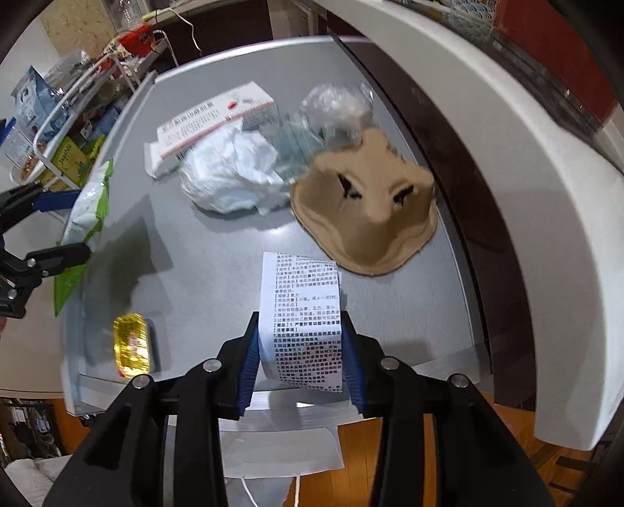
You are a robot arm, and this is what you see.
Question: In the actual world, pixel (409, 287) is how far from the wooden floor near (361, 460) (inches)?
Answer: roughly 35.5 inches

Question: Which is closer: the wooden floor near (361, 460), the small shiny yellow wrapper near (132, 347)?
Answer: the small shiny yellow wrapper

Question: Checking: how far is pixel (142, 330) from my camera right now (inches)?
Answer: roughly 5.7 inches

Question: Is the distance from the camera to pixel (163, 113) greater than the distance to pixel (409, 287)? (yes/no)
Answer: yes

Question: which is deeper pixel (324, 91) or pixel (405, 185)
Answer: pixel (324, 91)

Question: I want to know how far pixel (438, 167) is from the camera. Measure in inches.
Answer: roughly 5.9 inches

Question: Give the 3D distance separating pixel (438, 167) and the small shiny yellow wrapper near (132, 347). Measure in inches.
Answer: roughly 10.4 inches

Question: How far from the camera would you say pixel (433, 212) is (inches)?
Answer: roughly 6.5 inches

